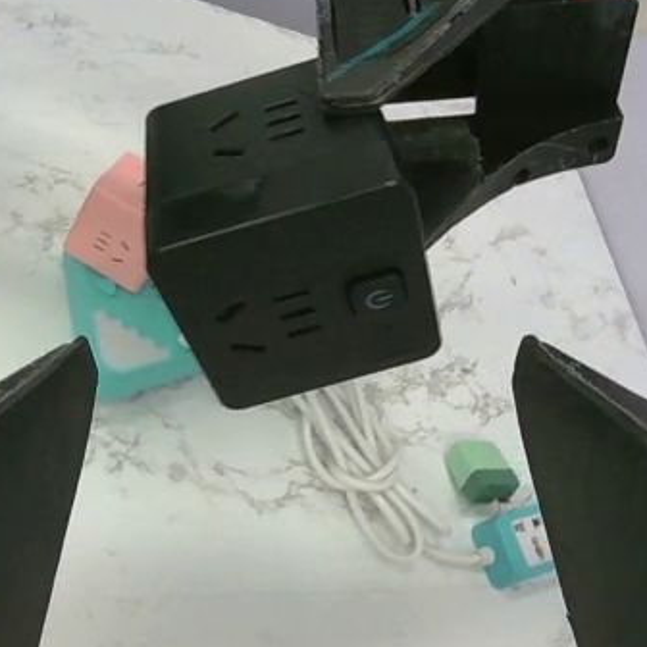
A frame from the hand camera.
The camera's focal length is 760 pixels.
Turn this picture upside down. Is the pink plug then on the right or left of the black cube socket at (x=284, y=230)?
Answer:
right
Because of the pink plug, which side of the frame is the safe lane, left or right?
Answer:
right
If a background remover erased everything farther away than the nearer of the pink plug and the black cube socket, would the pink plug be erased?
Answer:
yes
